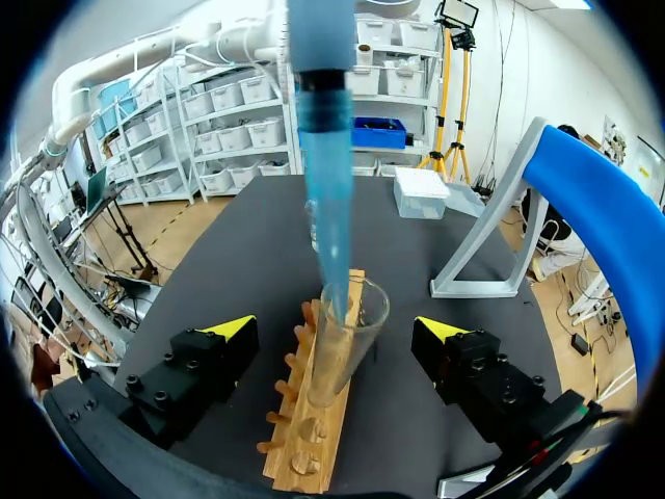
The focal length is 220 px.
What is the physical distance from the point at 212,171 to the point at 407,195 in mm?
2461

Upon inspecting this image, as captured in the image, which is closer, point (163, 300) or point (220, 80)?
point (163, 300)

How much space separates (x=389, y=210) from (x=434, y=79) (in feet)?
6.000

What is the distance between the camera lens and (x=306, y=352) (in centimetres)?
22.7

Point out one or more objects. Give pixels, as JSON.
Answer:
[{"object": "rack", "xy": [313, 438]}, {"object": "clear test tube", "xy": [343, 344]}]

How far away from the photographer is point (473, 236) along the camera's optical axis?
231 millimetres

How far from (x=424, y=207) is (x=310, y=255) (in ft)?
0.834

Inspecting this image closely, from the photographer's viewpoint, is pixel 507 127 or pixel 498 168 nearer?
pixel 507 127

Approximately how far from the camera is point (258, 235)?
16.86 inches

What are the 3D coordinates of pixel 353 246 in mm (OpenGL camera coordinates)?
(31, -7, -391)

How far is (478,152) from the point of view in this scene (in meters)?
1.890

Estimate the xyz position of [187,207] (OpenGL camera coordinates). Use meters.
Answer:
(-1.757, 0.416, -2.134)

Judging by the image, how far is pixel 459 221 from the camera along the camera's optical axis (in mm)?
439

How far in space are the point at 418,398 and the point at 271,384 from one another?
171mm

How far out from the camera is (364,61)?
1.104m

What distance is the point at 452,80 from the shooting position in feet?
4.741

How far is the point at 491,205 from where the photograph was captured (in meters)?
0.200

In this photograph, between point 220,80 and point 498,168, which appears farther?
point 498,168
